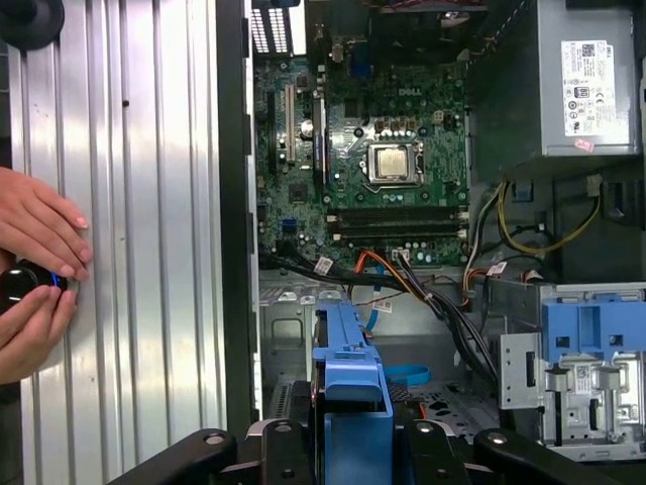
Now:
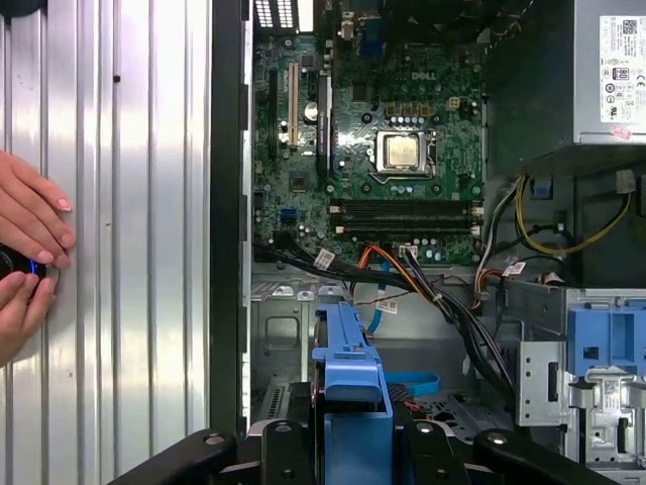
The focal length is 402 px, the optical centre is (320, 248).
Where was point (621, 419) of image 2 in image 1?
[592, 400]
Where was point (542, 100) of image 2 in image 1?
[515, 115]
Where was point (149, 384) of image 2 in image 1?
[166, 386]
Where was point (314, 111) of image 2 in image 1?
[310, 127]
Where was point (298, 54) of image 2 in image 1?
[293, 75]
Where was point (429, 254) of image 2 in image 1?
[420, 256]
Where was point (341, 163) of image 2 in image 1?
[336, 175]
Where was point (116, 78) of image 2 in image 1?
[125, 103]
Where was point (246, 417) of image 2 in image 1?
[259, 410]
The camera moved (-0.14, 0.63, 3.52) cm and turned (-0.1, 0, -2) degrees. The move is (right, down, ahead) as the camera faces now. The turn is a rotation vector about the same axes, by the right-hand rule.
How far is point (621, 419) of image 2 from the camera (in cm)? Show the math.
In image 1: (592, 400)
Lens distortion: small
Without the rotation = (592, 400) rotated by (0.1, 0, 2) degrees = (586, 409)
Parallax in x = 586 − 621 = -35 px
Pixels from centre = 586 − 320 = 266 px
Depth = (focal length × move right − pixels from centre × move ahead) ÷ parallax = (402 × (-0.14) − 266 × 3.52) ÷ (-35) = (-56.28 − 936.32) ÷ (-35) = -992.6 ÷ (-35) = 28.4 cm
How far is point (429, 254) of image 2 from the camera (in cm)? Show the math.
In image 1: (420, 256)
Lens distortion: small
Without the rotation = (420, 256) rotated by (0.1, 0, 2) degrees = (420, 259)
Parallax in x = 420 − 429 = -9 px, too small to triangulate
Estimated depth ≈ 42.3 cm
